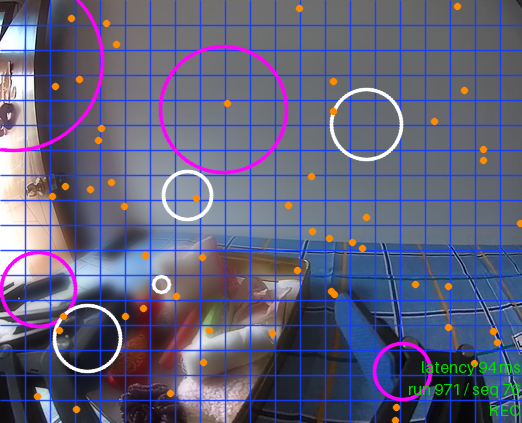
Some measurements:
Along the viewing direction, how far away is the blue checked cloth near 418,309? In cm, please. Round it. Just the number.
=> 25
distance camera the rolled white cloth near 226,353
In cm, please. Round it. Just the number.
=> 18
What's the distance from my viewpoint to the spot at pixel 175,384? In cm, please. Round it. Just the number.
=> 19
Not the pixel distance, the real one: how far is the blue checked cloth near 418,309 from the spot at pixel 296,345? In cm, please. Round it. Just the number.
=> 17
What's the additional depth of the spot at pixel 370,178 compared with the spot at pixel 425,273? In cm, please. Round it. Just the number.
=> 10
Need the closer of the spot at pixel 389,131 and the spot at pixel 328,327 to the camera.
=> spot at pixel 328,327
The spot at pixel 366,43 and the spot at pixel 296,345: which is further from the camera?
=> spot at pixel 366,43
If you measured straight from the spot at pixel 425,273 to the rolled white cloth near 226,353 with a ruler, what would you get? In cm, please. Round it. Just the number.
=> 34
